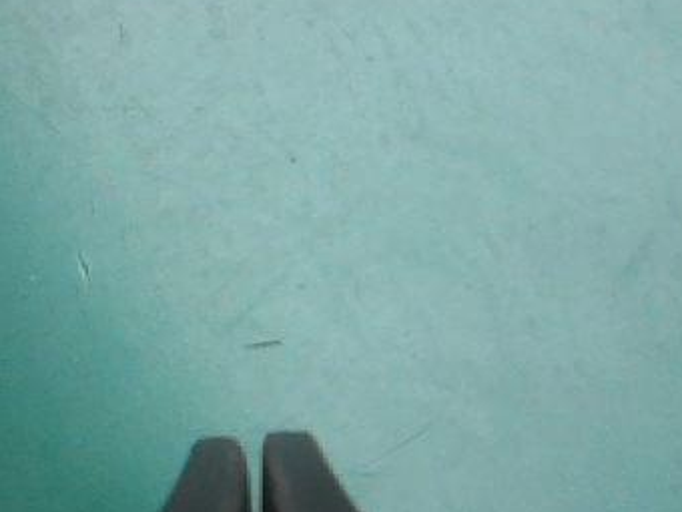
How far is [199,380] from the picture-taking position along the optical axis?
24.4 centimetres

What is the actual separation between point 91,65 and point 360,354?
107 millimetres

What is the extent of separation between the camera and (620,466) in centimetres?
24.7

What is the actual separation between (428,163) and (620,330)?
0.06m

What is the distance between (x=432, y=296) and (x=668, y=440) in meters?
0.07

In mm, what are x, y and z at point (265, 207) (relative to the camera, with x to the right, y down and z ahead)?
(-20, -13, 258)

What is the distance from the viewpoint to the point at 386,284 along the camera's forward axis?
25.5cm

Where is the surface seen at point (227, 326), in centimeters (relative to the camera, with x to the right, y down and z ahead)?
(-2.9, 1.8, 24.9)

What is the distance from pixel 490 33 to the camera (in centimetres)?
27.8

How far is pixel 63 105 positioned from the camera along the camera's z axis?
0.26 m

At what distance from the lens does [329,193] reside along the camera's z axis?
0.856 ft

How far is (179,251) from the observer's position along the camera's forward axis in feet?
0.83

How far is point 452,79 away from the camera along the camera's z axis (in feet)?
0.90

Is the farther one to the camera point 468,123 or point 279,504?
point 468,123

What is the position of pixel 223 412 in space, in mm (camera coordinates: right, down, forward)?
(-29, 39, 243)

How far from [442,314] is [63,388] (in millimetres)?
97

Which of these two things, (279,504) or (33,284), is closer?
(279,504)

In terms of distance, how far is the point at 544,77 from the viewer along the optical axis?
0.28 m

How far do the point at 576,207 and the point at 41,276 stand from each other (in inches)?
5.50

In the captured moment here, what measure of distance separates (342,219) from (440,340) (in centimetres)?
4.0
